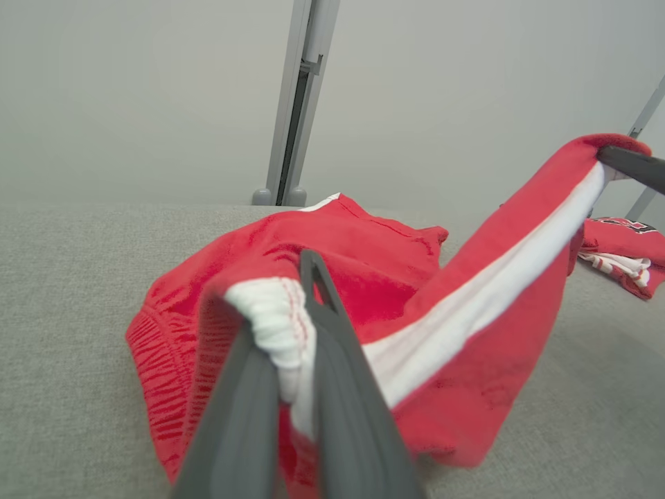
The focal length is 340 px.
1. Judging from the image, how far is point (621, 329) from point (517, 180)?
A. 16.6 centimeters
B. 7.6 centimeters
C. 79.4 centimeters
D. 36.3 centimeters
C
2. For this image, determine the depth of point (578, 147).
A. 24.0 centimeters
B. 37.0 centimeters
A
3. How far off is point (142, 161) from whoever took this picture?
A. 129.3 centimeters
B. 60.0 centimeters
B
4. Please verify whether the lens is less than 7.9 centimeters from point (180, 302).
A. Yes
B. No
B
5. Depth reading at point (621, 329)?
A. 9.7 centimeters
B. 17.4 centimeters
C. 31.3 centimeters
C
6. How far does point (600, 179) lie from the point of view of this shot?
A. 13.0 centimeters
B. 7.5 centimeters
C. 22.5 centimeters
C
